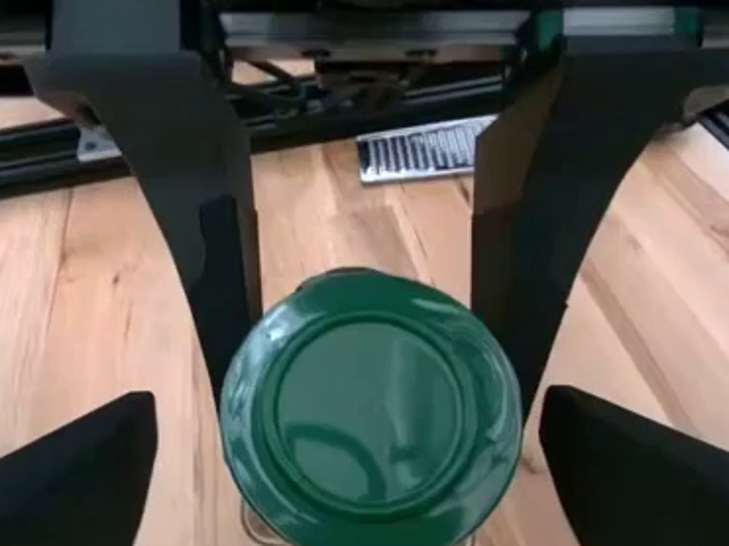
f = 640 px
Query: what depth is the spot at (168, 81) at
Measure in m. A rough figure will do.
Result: 0.10 metres.
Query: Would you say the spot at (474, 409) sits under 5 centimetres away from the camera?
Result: No.
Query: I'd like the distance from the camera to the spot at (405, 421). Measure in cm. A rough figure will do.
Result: Around 9 centimetres.
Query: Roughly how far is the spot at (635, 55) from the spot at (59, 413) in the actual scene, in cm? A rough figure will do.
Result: Approximately 32 centimetres.
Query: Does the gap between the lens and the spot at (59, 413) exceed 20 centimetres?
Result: Yes.
